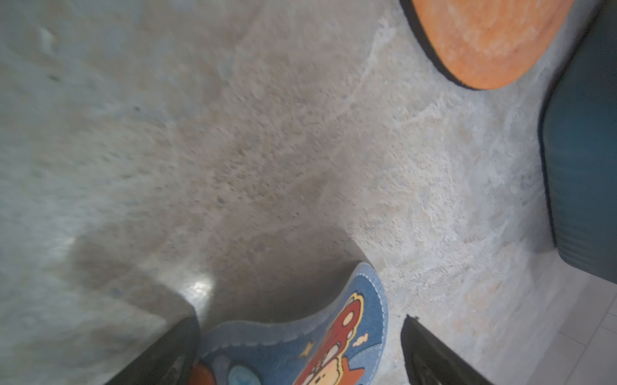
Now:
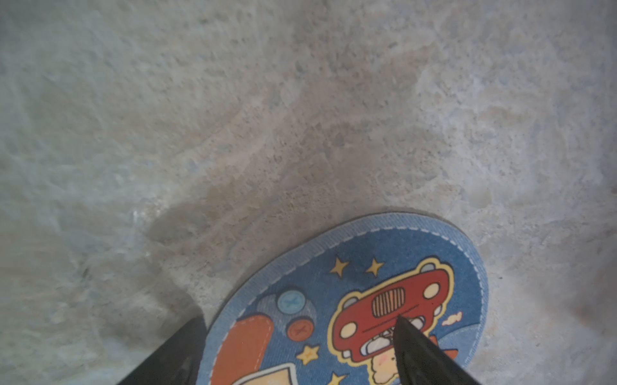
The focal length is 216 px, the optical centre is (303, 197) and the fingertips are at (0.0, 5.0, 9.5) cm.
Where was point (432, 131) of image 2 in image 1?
[335, 227]
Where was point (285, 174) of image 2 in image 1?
[212, 281]
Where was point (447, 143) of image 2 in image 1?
[348, 233]
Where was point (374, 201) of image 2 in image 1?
[294, 285]
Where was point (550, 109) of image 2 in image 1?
[417, 199]
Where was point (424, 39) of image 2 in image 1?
[323, 167]
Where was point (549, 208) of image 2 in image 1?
[426, 261]
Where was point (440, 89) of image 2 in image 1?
[338, 198]
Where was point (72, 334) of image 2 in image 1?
out of view
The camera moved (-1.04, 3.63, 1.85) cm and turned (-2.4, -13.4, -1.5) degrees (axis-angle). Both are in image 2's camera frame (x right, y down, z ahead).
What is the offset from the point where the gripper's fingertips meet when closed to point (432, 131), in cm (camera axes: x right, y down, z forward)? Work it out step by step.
In image 1: (335, 227)
Lens distortion: small
With the camera's turn undone = (335, 227) rotated by (2.4, 13.4, 1.5) degrees = (388, 221)
Shift in y = 221 - 131 = 90 px
Pixels from centre = 221 - 197 = 24 px
Depth = (focal length · move down - pixels from centre · move ahead) / shift = (216 · 3.63 - 24 · 1.85) / 90 = (784.08 - 44.4) / 90 = 739.68 / 90 = 8.2 cm
Right of the camera ≈ 4.9 cm
Down from the camera ≈ -2.3 cm
Offset = (right, down, depth) - fingertips = (4.9, -2.3, 8.2) - (0.0, 5.0, 9.5) = (4.9, -7.3, -1.3) cm
Between the fingers? no
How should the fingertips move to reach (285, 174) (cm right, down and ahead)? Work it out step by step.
In image 1: (212, 281)
Lens distortion: small, but non-square pixels can throw off triangulation
Estimated depth ≈ 8.0 cm
Right of the camera = (x - centre x) · depth / focal length = (285 - 303) · 8.0 / 216 = -0.7 cm
Down from the camera = (y - centre y) · depth / focal length = (174 - 197) · 8.0 / 216 = -0.9 cm
Offset = (right, down, depth) - fingertips = (-0.7, -0.9, 8.0) - (0.0, 5.0, 9.5) = (-0.7, -5.9, -1.5) cm
Between the fingers? no
